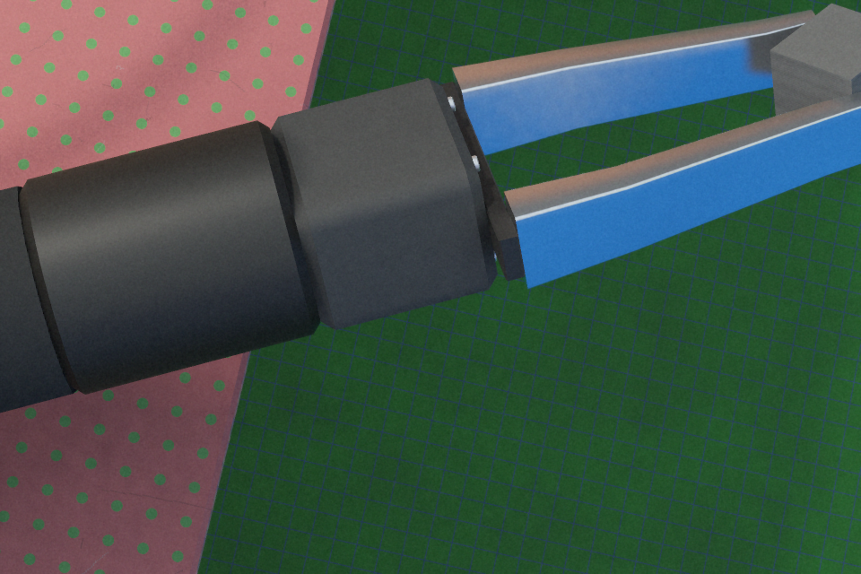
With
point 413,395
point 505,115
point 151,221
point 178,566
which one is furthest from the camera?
point 413,395

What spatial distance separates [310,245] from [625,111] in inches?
4.90

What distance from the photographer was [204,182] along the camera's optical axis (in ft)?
2.229

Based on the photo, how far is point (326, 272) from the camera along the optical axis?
2.245 feet

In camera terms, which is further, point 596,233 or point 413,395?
point 413,395

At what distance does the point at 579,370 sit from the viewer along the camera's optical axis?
1439 mm

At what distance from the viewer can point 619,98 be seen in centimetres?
73.9

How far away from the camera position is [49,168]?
0.806 metres

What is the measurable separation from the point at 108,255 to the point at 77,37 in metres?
0.166

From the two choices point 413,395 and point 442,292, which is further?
point 413,395

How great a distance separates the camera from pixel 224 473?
1405mm

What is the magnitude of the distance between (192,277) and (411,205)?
2.64 inches

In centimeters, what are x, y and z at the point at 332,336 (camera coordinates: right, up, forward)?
(-6.0, -3.1, 142.8)

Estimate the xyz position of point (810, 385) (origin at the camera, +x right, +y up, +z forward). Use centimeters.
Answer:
(23.7, -6.1, 145.1)

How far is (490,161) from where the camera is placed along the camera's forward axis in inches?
57.45

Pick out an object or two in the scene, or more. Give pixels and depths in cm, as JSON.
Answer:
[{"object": "block", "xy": [818, 60], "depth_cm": 70.5}]

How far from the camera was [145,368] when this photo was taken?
69.2cm

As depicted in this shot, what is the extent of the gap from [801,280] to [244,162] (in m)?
0.834
